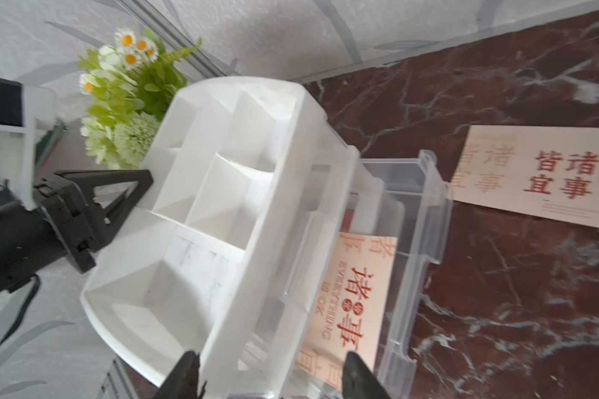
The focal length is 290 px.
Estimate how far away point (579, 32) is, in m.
0.319
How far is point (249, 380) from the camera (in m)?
0.226
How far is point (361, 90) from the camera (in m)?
0.508
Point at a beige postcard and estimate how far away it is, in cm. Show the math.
Pixel: (564, 173)
Edge pixels: (549, 218), (564, 127)
Apparent size = sqrt((564 - 549)**2 + (218 - 127)**2) = 92 px
Real size ~ 9.2 cm
Distance from the camera = focal length * real size / apparent size = 290 * 9.2 / 92 = 29.0 cm
